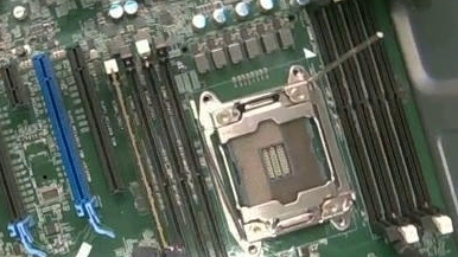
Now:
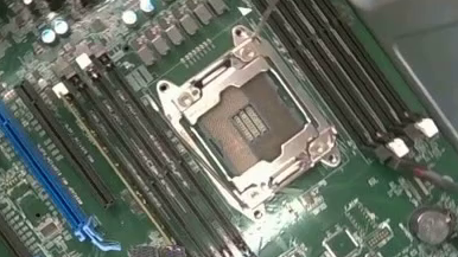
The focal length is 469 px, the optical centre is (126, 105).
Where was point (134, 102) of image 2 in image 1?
[175, 102]
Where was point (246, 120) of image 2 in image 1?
[273, 157]
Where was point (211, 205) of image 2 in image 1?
[213, 225]
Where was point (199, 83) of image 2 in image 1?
[242, 107]
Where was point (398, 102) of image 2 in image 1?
[422, 190]
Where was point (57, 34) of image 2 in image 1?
[125, 13]
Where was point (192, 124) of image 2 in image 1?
[222, 143]
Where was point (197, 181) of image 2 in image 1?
[207, 198]
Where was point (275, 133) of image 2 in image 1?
[297, 179]
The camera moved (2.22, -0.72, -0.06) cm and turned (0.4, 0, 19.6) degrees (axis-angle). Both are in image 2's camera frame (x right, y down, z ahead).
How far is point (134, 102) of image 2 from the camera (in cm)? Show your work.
Same point in image 1: (175, 102)
Lens distortion: small
Corrected for the turn = (175, 102) rotated by (-0.4, 0, -19.6) degrees = (172, 89)
Disparity in x = 172 − 134 = 38 px
Pixels from centre = 172 − 126 = 46 px
Depth = (focal length × move right − pixels from centre × move ahead) / disparity = (469 × 2.22 − 46 × (-0.06)) / 38 = (1041.18 − (-2.76)) / 38 = 1043.94 / 38 = 27.5 cm
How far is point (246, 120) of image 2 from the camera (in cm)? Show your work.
Same point in image 1: (273, 157)
Lens distortion: small
Corrected for the turn = (273, 157) rotated by (-0.4, 0, -19.6) degrees = (283, 108)
Disparity in x = 283 − 246 = 37 px
Pixels from centre = 283 − 126 = 157 px
Depth = (focal length × move right − pixels from centre × move ahead) / disparity = (469 × 2.22 − 157 × (-0.06)) / 37 = (1041.18 − (-9.42)) / 37 = 1050.6 / 37 = 28.4 cm
